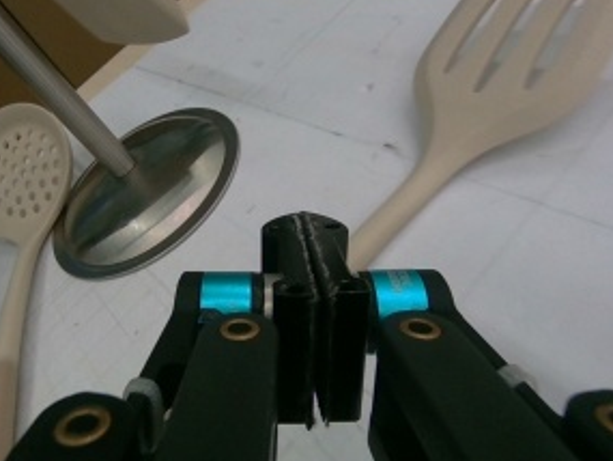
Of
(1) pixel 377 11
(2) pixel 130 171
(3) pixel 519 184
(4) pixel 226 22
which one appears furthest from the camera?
(4) pixel 226 22

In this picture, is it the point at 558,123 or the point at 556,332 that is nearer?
the point at 556,332

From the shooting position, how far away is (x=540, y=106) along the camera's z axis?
0.654 ft

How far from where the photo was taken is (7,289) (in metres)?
0.27

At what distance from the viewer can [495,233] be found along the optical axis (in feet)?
0.64

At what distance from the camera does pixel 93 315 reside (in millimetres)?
249

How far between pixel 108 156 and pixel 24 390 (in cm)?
14.2

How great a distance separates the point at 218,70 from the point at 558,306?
0.29m

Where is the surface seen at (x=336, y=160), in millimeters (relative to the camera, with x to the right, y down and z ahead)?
(15, -37, 254)

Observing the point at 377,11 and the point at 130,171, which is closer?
the point at 130,171

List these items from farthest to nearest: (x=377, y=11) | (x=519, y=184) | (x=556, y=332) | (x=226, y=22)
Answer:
(x=226, y=22) > (x=377, y=11) > (x=519, y=184) > (x=556, y=332)

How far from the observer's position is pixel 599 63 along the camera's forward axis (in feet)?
0.64

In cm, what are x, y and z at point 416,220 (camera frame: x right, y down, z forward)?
(4.7, -0.4, 21.2)

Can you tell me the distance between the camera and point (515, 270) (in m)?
0.18

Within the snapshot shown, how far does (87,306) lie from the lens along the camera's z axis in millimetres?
255

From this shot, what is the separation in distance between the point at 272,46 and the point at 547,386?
0.963ft

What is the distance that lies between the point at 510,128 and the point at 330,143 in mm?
93

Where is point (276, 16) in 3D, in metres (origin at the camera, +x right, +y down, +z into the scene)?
(-0.026, -0.175, 0.384)

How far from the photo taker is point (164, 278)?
0.25 metres

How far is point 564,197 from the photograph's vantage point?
0.19 metres

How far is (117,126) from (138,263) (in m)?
0.17

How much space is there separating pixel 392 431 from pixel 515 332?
0.12 meters

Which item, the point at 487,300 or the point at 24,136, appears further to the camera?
the point at 24,136
